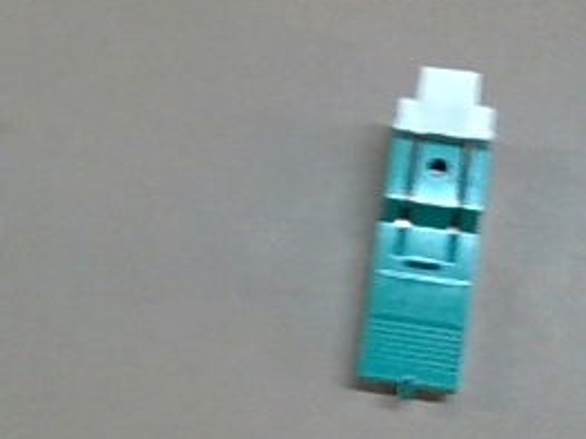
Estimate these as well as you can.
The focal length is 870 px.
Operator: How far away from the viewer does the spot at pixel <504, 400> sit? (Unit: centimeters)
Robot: It's 38.4 centimeters away.
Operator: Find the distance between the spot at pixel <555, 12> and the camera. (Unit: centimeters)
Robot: Roughly 41.7 centimeters.
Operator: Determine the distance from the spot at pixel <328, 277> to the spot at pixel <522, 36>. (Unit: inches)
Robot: Approximately 5.9 inches.
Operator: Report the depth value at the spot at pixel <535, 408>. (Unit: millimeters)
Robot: About 382 millimeters from the camera.
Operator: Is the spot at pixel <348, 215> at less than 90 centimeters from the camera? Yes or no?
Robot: Yes.
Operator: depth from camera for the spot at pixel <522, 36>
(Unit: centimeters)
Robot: About 41.7 centimeters from the camera.
